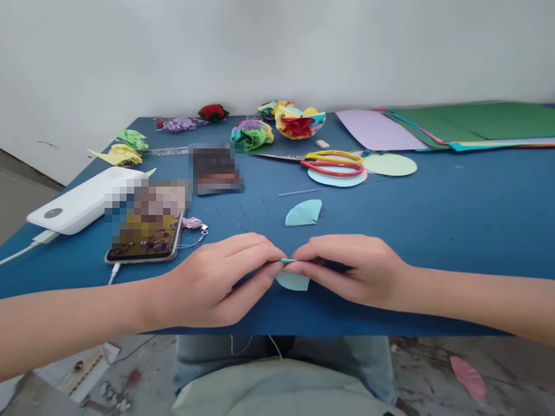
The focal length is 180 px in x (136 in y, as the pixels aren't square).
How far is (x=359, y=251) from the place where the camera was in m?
0.142

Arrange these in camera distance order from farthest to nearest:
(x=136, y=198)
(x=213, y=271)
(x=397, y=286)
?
(x=136, y=198), (x=397, y=286), (x=213, y=271)

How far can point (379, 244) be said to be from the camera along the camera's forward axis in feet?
0.492

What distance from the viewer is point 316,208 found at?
25.3cm

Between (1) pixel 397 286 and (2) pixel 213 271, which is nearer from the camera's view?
(2) pixel 213 271

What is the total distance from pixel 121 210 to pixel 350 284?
30.4 cm

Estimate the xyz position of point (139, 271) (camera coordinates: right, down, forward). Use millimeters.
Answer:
(-154, 94, 186)

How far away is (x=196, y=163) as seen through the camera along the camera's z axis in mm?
329

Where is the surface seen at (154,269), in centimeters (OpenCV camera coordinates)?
(-13.8, 9.1, 19.0)

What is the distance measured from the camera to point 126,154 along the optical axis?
0.974 ft

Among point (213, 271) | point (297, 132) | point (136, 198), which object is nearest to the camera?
point (213, 271)

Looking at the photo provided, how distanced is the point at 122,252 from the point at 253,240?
0.167 meters

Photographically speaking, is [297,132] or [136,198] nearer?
[136,198]

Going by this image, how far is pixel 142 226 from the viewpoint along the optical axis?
0.704 ft

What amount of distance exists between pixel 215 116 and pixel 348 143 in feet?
1.077

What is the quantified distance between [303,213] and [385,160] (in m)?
0.228

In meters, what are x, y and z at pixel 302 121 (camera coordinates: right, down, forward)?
(0.044, -0.210, 0.345)

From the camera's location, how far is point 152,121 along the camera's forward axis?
46.6 cm

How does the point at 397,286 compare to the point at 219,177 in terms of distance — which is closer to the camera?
the point at 397,286

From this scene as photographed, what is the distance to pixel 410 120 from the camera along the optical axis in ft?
1.512

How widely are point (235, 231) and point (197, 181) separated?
14.3cm

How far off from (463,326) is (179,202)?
33.4 cm

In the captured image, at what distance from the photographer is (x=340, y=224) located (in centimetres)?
25.3
